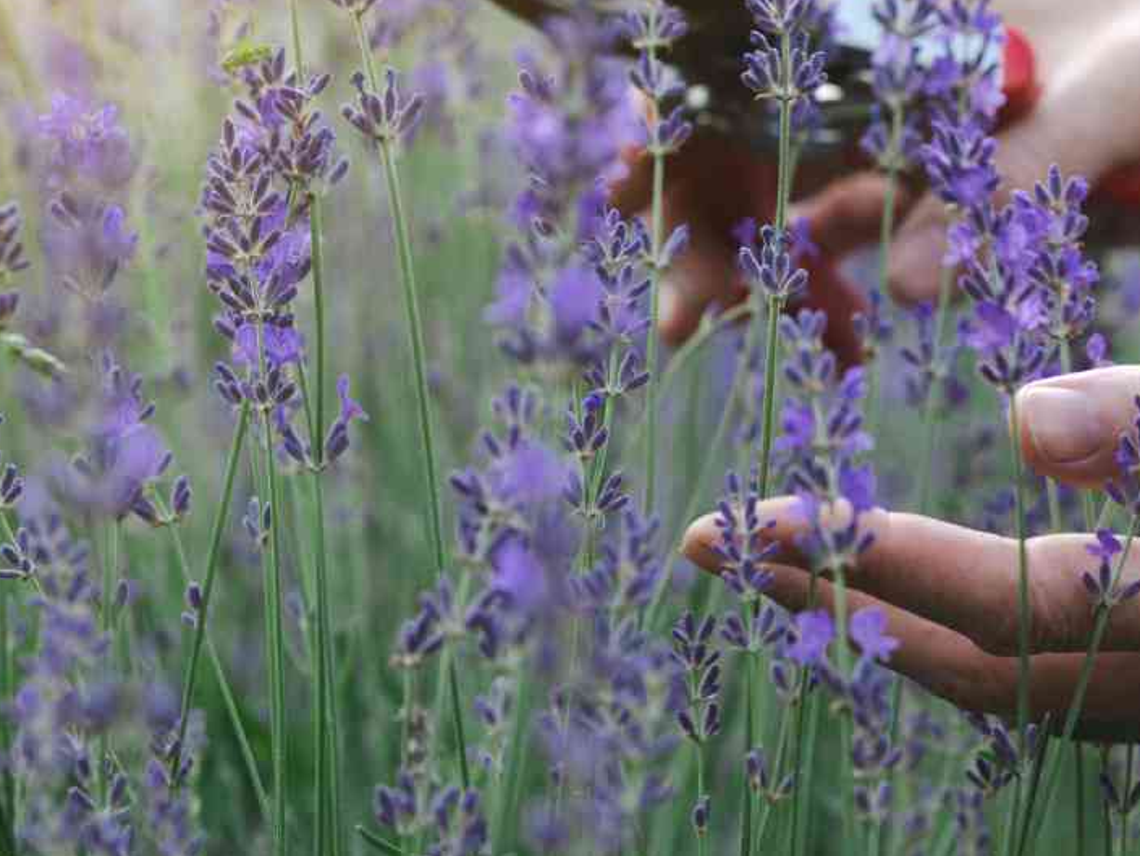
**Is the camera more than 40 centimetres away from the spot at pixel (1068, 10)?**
yes

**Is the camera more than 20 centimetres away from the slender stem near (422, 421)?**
yes

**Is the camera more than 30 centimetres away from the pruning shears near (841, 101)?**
yes

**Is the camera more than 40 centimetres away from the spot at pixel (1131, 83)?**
yes

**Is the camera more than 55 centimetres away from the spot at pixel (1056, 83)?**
yes

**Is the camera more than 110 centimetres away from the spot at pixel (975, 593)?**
no

